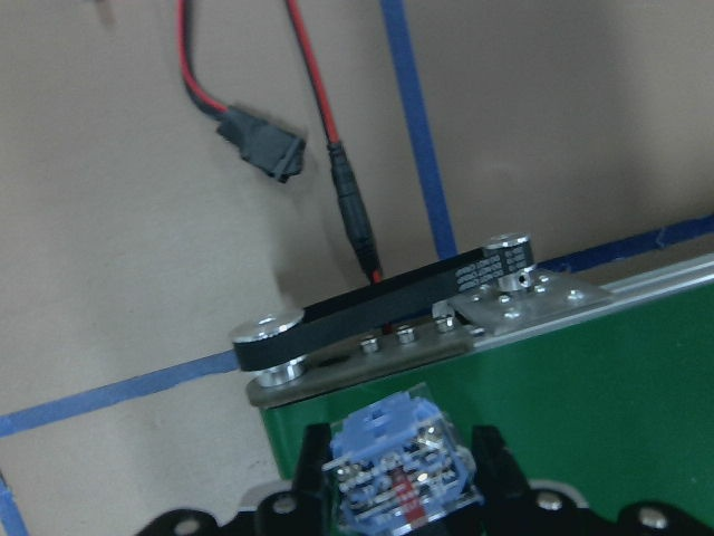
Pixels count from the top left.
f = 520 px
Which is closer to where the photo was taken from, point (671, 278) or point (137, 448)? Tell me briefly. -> Should be point (671, 278).
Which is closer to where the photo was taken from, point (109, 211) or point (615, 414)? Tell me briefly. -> Should be point (615, 414).
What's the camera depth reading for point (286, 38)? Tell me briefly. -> I'd say 0.227 meters.
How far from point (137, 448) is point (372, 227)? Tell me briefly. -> It's about 0.156 meters.
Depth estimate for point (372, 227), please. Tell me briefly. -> Estimated at 0.243 meters.
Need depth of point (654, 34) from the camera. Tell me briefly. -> Estimated at 0.241 meters.
